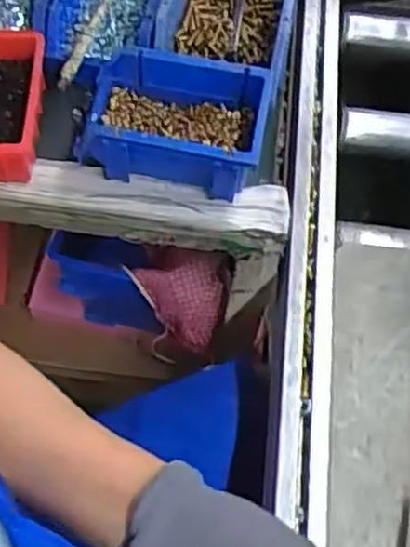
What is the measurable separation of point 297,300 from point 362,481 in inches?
6.14

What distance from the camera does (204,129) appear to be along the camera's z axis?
642 millimetres

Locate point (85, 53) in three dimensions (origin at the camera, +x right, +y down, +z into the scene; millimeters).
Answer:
(-113, -210, 662)

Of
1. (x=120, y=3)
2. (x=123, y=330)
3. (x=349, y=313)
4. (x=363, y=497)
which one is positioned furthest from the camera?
(x=123, y=330)

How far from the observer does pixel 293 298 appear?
2.046 ft

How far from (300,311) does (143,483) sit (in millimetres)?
278

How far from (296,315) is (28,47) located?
1.144 feet

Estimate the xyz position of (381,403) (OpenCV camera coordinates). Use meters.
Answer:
(0.142, 0.104, 0.587)

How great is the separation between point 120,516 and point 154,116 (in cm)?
39.0

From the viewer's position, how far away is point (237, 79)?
0.619m

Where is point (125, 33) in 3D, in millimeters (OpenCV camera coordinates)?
(-80, -241, 699)

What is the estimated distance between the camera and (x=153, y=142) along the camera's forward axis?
585 millimetres

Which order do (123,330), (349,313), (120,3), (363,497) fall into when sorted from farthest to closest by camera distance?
(123,330), (120,3), (349,313), (363,497)

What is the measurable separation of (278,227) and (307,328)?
9.1 centimetres

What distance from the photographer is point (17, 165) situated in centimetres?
60.4

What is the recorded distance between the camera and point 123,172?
0.641m

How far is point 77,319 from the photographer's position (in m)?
0.940

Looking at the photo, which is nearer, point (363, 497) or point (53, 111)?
point (363, 497)

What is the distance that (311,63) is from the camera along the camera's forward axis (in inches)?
30.84

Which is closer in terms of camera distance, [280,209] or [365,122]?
[280,209]

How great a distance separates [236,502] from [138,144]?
316 mm

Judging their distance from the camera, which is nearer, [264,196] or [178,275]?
[264,196]

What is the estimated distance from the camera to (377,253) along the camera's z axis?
657mm
